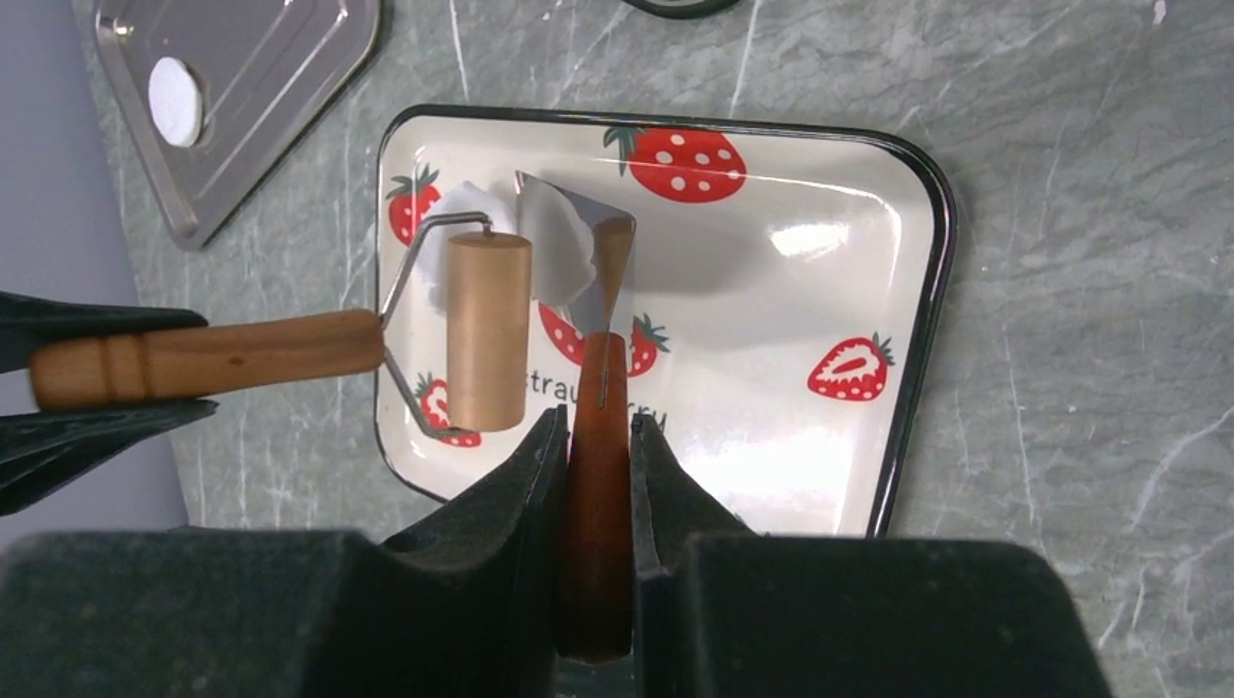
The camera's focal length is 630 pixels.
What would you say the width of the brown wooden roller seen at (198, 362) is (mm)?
~25 millimetres
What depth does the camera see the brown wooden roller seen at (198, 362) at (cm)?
~23.1 centimetres
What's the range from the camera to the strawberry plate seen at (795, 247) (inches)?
~12.0 inches
